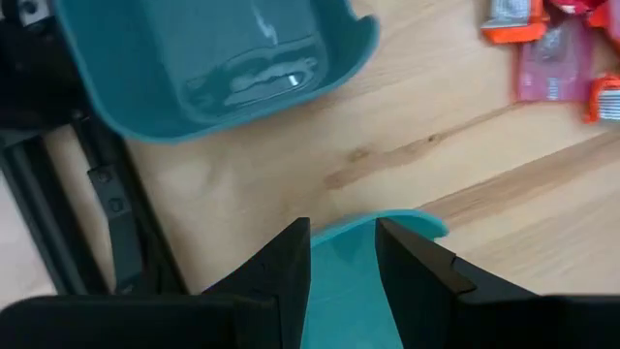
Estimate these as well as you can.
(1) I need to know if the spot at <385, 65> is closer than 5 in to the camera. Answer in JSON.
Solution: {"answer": false}
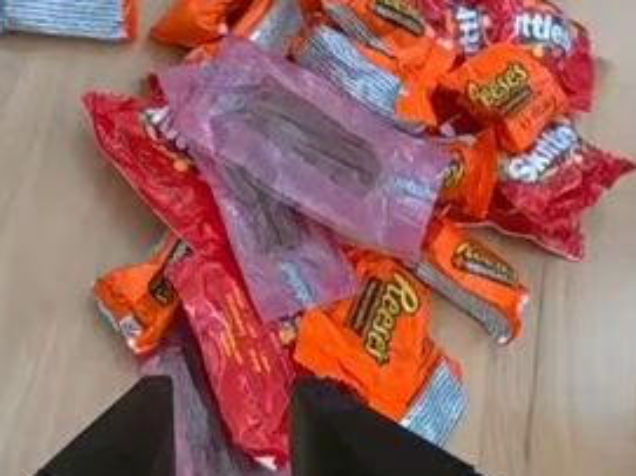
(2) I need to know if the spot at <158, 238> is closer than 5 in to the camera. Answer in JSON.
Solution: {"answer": false}
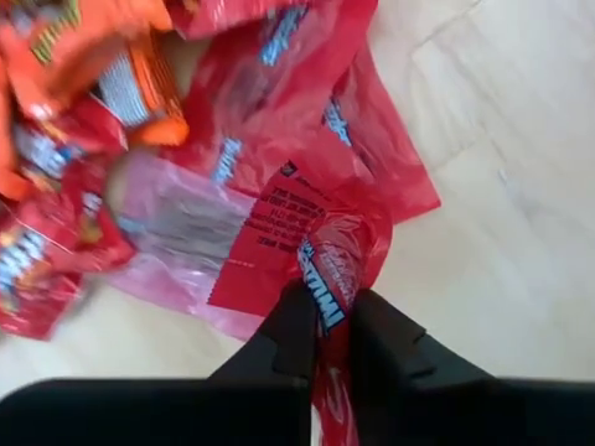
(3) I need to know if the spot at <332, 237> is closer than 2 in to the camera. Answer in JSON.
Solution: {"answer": false}
